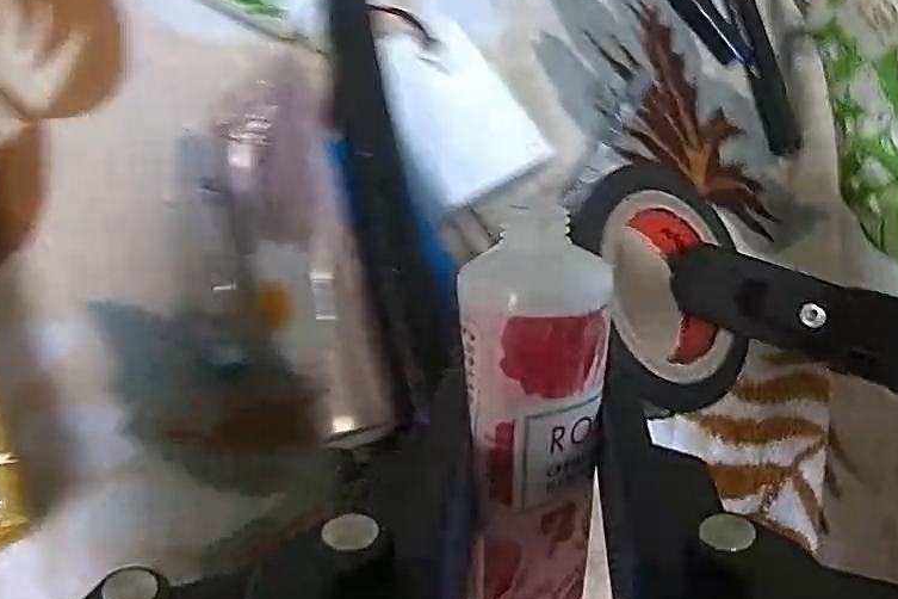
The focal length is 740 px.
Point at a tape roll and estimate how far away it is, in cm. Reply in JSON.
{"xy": [641, 214], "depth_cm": 18.7}
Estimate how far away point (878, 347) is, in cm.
13.3
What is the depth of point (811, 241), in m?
0.298
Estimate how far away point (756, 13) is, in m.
0.363
